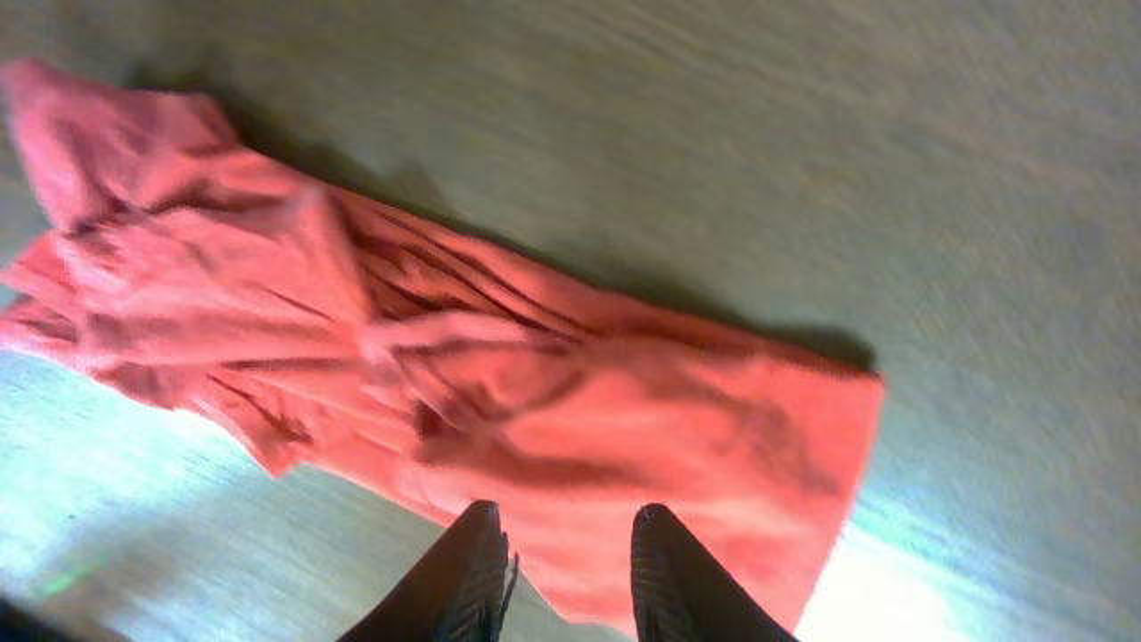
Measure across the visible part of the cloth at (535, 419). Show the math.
Actual size ≈ 41.5 cm
Endpoints: (48, 217), (832, 543)
Apparent size = sqrt((832 - 48)^2 + (543 - 217)^2) = 849 px
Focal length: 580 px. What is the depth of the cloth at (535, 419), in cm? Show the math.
Distance = focal length * actual size / apparent size = 580 * 41.5 / 849 = 28.4 cm
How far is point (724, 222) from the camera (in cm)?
25.9
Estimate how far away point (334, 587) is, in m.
0.341
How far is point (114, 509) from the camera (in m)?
0.369
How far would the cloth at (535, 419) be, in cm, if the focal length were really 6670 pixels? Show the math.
Distance = focal length * actual size / apparent size = 6670 * 41.5 / 849 = 326.0 cm
